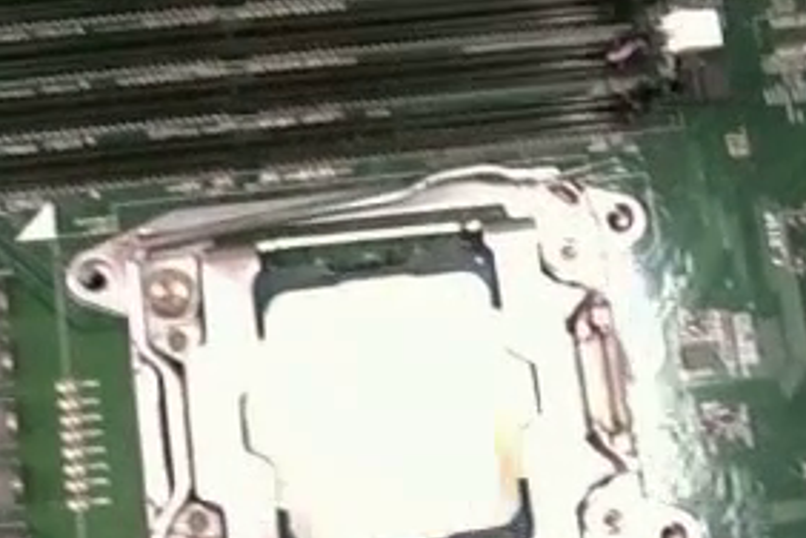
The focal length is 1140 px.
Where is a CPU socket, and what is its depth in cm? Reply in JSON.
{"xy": [384, 373], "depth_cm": 18.9}
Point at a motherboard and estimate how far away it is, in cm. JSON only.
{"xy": [613, 281], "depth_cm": 20.3}
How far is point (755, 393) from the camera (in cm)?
20.1
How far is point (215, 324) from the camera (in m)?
0.190
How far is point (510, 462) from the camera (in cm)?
18.9
